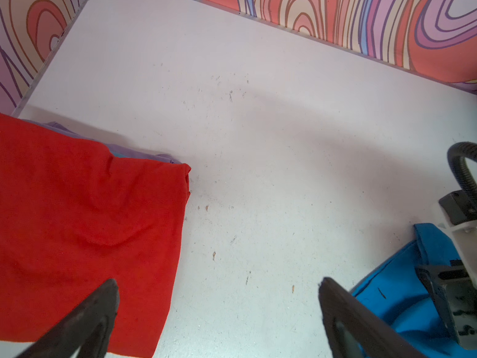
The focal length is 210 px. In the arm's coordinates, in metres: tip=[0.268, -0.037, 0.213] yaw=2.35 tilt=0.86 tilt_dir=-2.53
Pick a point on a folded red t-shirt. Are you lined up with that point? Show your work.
Folded red t-shirt: at (49, 216)
Spot straight below the gripper: (188, 272)
Offset right in the image ≈ -0.149 m
Offset up in the image ≈ 0.054 m
Image right, in the arm's axes = (cos(yaw), sin(yaw)) = (cos(2.35), sin(2.35)) = (-0.703, 0.711)
Image up, in the arm's axes = (-sin(yaw), cos(yaw)) = (-0.711, -0.703)
Move = offset right · image right + offset up · image up = -0.149 · (-0.703, 0.711) + 0.054 · (-0.711, -0.703) = (0.066, -0.144) m
New position = tip + move = (0.268, -0.037) + (0.066, -0.144) = (0.334, -0.181) m
Distance to move = √(0.066² + (-0.144)²) = 0.158 m
Lined up (within 0.02 m)? 0.158 ≥ 0.02, so no
